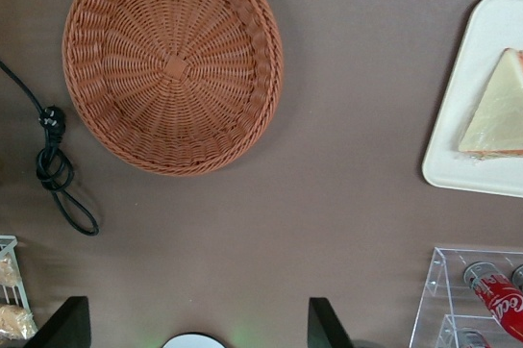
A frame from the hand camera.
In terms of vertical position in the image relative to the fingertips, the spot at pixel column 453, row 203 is further up.
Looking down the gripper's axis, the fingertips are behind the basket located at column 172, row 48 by 38 cm.
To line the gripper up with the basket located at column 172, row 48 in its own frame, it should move 6 cm to the left and 18 cm up.
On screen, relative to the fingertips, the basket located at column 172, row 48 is higher.
